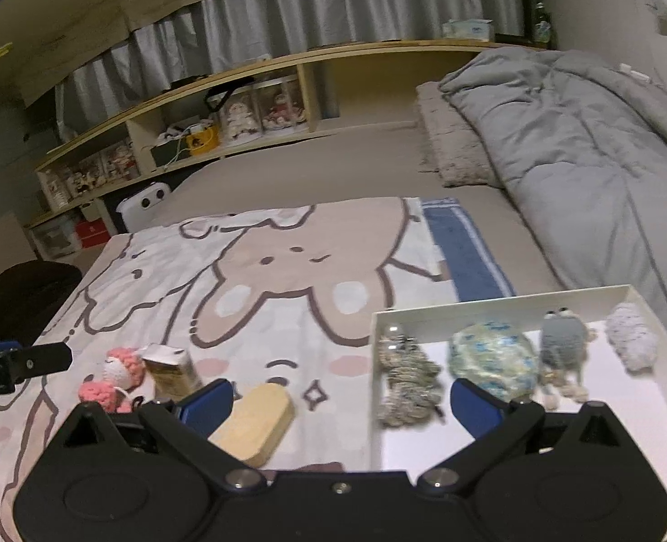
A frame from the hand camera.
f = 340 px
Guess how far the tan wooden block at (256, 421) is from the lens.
Approximately 28.9 cm

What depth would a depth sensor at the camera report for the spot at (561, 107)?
Approximately 54.2 cm

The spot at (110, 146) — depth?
Approximately 125.9 cm

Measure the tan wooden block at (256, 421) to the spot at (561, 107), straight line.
Approximately 79.6 cm

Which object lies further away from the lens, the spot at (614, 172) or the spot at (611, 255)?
The spot at (614, 172)

